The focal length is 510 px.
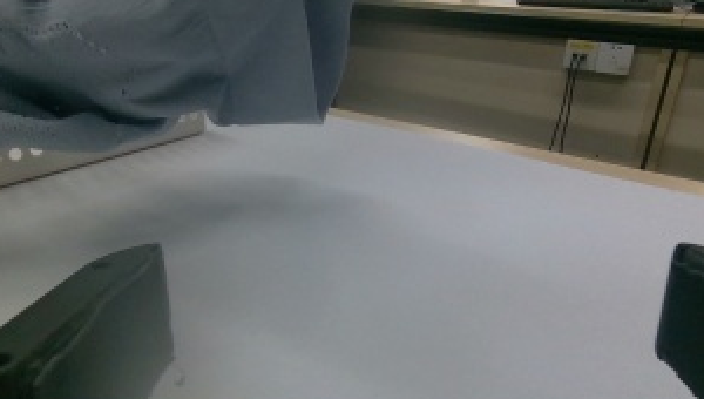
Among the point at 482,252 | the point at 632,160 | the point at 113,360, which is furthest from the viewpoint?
the point at 632,160

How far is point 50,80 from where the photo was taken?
0.27 meters

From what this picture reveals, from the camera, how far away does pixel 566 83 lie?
141.8 cm

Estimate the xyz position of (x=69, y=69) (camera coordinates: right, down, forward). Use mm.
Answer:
(-140, -64, 260)

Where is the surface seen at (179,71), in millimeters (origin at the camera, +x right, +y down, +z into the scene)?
(-92, -68, 278)

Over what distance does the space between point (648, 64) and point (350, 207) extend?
124.5 centimetres

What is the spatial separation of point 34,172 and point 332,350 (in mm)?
312

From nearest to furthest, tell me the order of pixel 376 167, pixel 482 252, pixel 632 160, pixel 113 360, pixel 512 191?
pixel 113 360 → pixel 482 252 → pixel 512 191 → pixel 376 167 → pixel 632 160

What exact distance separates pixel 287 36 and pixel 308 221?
0.397 ft

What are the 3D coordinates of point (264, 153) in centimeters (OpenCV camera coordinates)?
(-8.1, -4.2, 47.7)

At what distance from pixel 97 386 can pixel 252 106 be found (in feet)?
0.83

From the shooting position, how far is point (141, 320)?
0.255ft

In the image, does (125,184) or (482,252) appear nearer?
(482,252)

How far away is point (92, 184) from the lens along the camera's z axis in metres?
0.40

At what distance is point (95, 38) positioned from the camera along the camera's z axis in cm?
25.1

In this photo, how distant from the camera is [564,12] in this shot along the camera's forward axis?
1.33 m

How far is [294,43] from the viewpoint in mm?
281

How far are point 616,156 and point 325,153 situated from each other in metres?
1.20

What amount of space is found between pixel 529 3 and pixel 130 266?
5.316 feet

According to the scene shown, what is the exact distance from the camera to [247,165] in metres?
0.45

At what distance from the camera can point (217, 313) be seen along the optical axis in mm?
251
